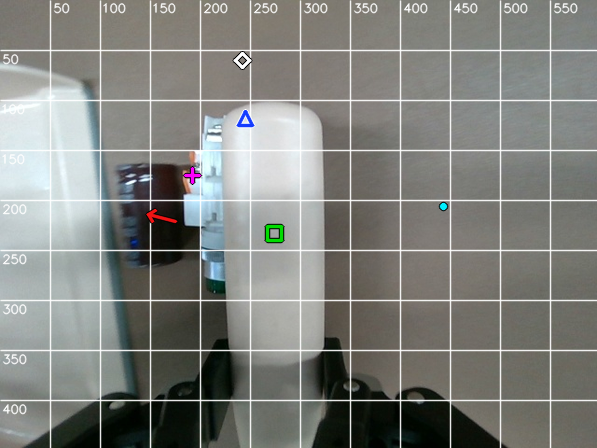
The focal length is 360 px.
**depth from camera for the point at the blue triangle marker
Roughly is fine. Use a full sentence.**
In camera coordinates, the point at the blue triangle marker has a depth of 128 millimetres.

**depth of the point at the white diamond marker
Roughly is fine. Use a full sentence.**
From the viewpoint of this photo, the point at the white diamond marker is 182 millimetres away.

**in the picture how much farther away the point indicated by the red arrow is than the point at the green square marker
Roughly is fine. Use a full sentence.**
Along the optical axis, the point indicated by the red arrow is offset behind the point at the green square marker by 42 millimetres.

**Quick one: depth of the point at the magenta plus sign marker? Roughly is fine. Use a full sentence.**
From the lens, the point at the magenta plus sign marker is about 160 millimetres away.

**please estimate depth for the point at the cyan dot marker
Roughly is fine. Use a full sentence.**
The distance from the camera to the point at the cyan dot marker is 181 millimetres.

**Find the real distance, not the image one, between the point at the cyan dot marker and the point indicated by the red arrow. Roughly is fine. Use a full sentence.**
The point at the cyan dot marker and the point indicated by the red arrow are 145 millimetres apart.

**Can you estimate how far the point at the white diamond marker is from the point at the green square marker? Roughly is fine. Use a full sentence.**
The real-world distance between the point at the green square marker and the point at the white diamond marker is approximately 103 millimetres.

